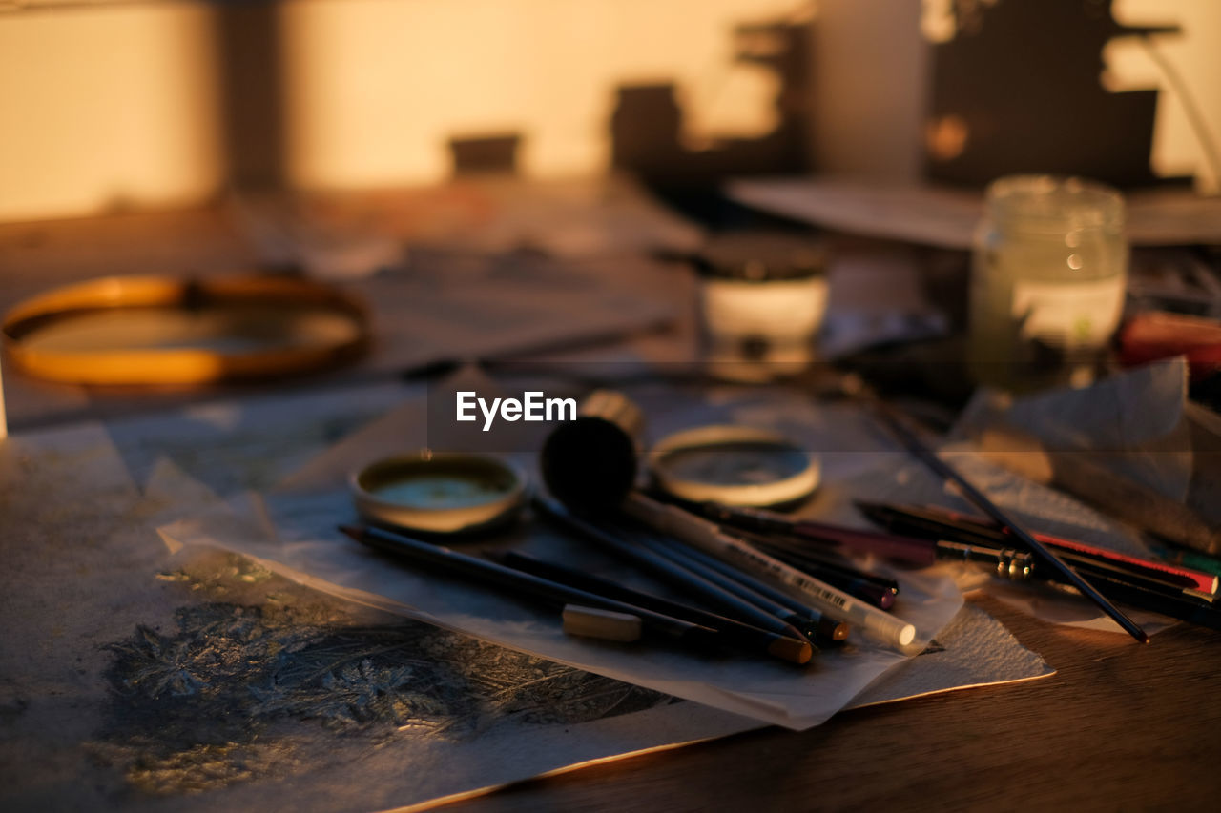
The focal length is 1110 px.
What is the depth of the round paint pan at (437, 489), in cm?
60.8
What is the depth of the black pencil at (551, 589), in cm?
51.7
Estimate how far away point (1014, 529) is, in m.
0.570
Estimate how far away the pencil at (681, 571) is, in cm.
52.2
